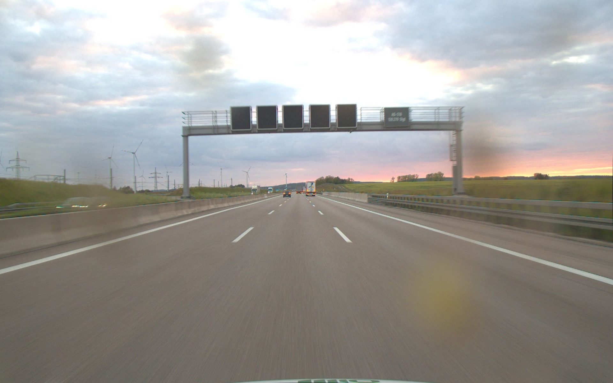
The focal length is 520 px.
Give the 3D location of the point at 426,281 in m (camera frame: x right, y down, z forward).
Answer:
(2.09, 1.63, 9.40)

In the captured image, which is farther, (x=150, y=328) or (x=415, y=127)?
(x=415, y=127)

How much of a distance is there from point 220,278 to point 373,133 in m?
28.2

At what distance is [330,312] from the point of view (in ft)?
23.0

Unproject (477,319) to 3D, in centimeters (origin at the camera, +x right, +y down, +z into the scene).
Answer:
(209, 158, 650)

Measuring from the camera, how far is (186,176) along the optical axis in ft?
119

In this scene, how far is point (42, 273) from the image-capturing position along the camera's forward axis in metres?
10.4

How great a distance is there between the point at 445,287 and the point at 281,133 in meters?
28.5

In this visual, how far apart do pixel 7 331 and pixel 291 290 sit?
4091 millimetres

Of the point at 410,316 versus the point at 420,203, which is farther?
the point at 420,203

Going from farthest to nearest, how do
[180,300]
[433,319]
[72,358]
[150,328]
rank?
[180,300], [433,319], [150,328], [72,358]

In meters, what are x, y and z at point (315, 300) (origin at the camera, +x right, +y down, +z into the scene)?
(0.06, 1.60, 7.73)

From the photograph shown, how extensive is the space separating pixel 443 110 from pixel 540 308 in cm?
3099

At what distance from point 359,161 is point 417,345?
1229 inches

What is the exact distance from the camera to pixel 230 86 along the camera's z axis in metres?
35.7

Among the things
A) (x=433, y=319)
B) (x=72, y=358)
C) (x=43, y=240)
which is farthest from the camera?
(x=43, y=240)

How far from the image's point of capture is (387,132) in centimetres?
3671

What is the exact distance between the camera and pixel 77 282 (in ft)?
30.4

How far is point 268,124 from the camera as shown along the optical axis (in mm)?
36099

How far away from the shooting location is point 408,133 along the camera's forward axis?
121 feet

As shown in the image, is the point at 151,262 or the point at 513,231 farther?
the point at 513,231

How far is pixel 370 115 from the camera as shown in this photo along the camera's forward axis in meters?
36.2

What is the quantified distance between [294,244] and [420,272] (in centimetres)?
643
